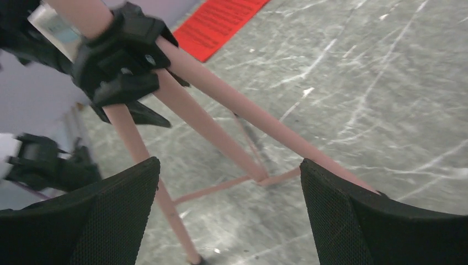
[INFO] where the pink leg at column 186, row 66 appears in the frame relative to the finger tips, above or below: above
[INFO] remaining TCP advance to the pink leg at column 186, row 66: 3.9 cm
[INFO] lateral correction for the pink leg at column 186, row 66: 2.5 cm to the left
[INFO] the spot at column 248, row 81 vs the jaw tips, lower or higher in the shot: higher
